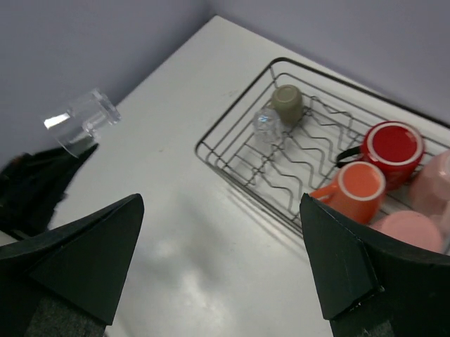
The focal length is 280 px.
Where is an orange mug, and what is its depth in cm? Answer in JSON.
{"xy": [355, 191], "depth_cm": 36.8}
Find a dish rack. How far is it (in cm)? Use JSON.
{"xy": [274, 173], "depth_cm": 54.6}
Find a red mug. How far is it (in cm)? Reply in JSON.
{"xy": [392, 145], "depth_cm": 39.8}
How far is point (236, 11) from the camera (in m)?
0.722
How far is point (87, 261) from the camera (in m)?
0.094
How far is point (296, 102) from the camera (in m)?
0.514
